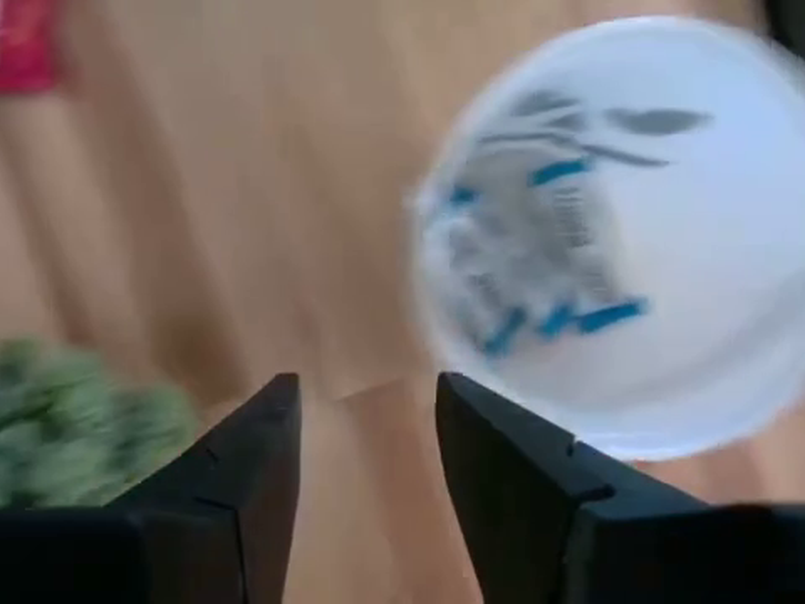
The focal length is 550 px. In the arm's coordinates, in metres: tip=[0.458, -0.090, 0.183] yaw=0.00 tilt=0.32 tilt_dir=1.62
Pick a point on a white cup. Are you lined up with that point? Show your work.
White cup: at (651, 235)
Going straight down, the gripper lands at: (352, 325)
Gap right in the picture ≈ 0.140 m
Gap up in the picture ≈ 0.045 m
Picture right, in the arm's axes = (cos(yaw), sin(yaw)) = (cos(0.00), sin(0.00)) = (1.000, 0.000)
Picture up, in the arm's axes = (-sin(yaw), cos(yaw)) = (0.000, 1.000)
Move = gap right * picture right + gap up * picture up = 0.140 * (1.000, 0.000) + 0.045 * (0.000, 1.000) = (0.140, 0.045) m
New position = tip + move = (0.458, -0.090) + (0.140, 0.045) = (0.598, -0.045) m
Length of the move = sqrt(0.140^2 + 0.045^2) = 0.147 m
Lined up (within 0.02 m)? 0.147 >= 0.02, so no
